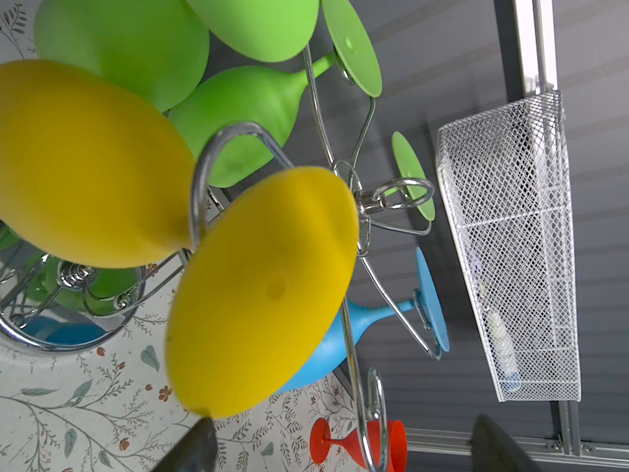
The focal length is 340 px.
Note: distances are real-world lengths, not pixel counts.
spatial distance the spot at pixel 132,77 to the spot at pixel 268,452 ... 548 millimeters
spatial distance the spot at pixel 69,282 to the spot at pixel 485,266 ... 423 millimeters
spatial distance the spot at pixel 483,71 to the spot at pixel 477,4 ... 61 millimeters
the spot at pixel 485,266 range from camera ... 360 millimeters
